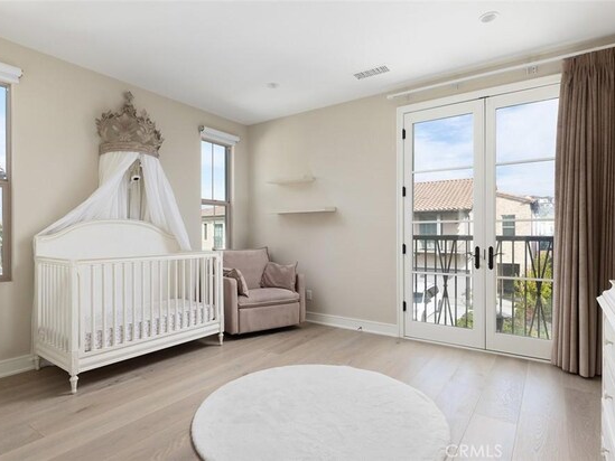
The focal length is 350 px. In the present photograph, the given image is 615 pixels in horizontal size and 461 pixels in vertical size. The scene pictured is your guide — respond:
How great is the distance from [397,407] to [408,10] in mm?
2548

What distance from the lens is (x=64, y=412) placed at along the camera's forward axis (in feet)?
6.69

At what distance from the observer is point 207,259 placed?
3.35m

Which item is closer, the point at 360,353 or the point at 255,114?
the point at 360,353

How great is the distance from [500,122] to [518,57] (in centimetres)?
54

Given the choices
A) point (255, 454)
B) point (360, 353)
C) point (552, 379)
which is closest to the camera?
point (255, 454)

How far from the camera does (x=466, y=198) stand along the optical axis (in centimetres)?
338

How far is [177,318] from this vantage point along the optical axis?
2990mm

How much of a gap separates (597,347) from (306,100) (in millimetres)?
3415

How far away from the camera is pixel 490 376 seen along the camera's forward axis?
8.83 ft

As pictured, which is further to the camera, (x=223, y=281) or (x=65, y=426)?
(x=223, y=281)

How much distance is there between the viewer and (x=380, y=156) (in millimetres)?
3821

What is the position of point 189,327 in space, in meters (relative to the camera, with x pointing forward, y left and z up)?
(3.09, 1.06, -0.87)

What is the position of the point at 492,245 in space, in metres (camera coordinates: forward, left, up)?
(3.24, -1.64, -0.14)

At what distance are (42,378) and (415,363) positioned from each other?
114 inches

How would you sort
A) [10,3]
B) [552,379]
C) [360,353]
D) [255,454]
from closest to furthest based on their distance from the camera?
[255,454] < [10,3] < [552,379] < [360,353]

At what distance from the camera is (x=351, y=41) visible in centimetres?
277

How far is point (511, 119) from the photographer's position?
3.17m

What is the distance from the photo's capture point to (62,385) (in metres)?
2.41

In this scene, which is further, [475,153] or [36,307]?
[475,153]

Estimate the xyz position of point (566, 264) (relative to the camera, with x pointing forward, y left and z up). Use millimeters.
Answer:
(2772, -1952, -259)

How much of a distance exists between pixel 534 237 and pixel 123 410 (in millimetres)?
3349

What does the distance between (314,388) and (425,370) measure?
38.0 inches
